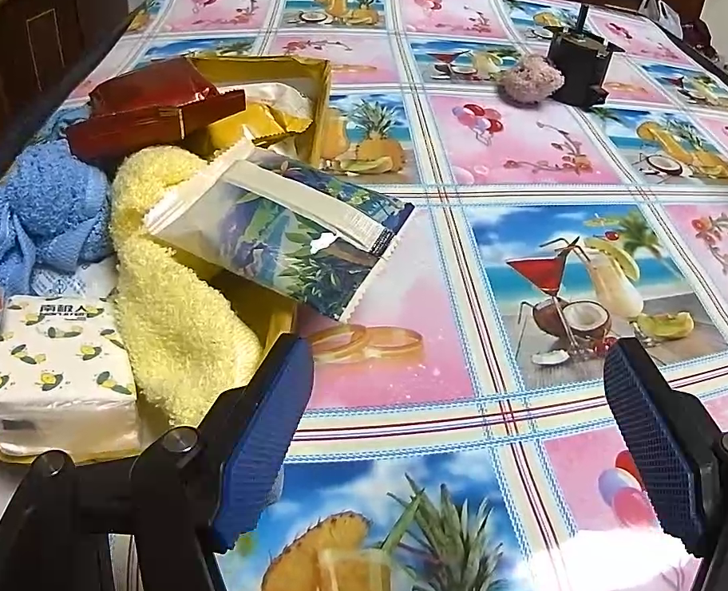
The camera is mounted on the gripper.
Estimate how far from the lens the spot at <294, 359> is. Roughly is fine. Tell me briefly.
The camera is 11 centimeters from the spot at <294, 359>.
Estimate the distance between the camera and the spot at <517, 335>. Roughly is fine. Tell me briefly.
Estimated at 22 centimeters.
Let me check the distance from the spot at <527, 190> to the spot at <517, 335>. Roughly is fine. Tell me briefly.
Best guess: 12 centimeters.
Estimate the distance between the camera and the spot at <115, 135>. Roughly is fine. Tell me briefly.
It's roughly 19 centimeters from the lens.
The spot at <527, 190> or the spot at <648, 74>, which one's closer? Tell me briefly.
Pretty sure it's the spot at <527, 190>.
